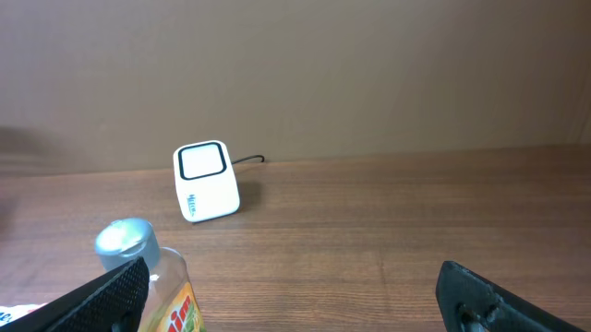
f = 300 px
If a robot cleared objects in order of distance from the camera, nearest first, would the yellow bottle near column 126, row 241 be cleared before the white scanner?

yes

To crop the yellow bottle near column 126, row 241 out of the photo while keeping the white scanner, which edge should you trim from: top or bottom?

bottom

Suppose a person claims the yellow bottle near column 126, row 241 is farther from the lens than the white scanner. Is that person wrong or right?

wrong

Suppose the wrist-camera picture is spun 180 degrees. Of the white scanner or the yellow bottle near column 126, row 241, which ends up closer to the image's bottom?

the white scanner

